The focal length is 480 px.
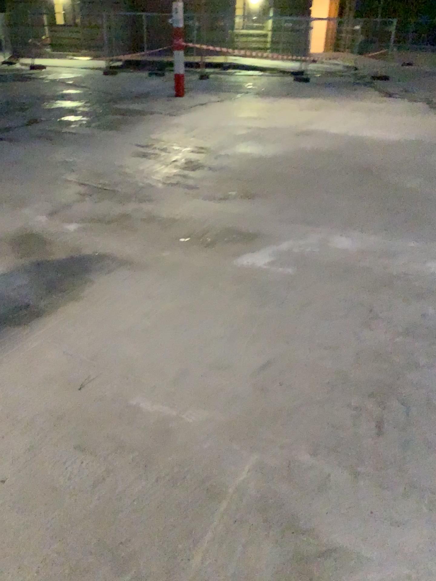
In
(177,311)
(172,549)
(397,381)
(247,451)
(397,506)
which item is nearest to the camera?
(172,549)

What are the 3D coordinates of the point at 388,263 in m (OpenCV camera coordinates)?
(1.23, -0.15, 3.46)

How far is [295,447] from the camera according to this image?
1.82m

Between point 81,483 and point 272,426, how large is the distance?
0.75 meters

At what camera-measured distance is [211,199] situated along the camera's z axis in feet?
14.7

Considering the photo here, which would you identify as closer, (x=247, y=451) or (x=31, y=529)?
(x=31, y=529)

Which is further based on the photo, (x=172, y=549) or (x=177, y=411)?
(x=177, y=411)

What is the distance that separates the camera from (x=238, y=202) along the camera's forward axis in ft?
14.7

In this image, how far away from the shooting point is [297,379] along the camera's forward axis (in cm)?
220

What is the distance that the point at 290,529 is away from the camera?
4.96 ft

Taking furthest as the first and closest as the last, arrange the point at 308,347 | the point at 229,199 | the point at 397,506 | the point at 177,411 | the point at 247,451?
1. the point at 229,199
2. the point at 308,347
3. the point at 177,411
4. the point at 247,451
5. the point at 397,506

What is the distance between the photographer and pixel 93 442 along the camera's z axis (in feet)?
5.96

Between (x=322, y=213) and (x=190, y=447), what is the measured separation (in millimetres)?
3004

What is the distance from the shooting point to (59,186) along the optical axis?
461 cm

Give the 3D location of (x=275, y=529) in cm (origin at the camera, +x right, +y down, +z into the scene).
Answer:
(18, 77, 151)

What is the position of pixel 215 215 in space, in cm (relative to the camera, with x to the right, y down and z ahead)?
(-1, -59, 416)

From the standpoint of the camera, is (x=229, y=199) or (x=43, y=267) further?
(x=229, y=199)

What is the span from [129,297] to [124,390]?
2.82 feet

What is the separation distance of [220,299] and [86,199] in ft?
6.85

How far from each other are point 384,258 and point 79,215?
247cm

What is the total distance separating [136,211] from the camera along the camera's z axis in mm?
4172

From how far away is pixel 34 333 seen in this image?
2.48 metres

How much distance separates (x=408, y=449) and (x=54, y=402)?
1.43m
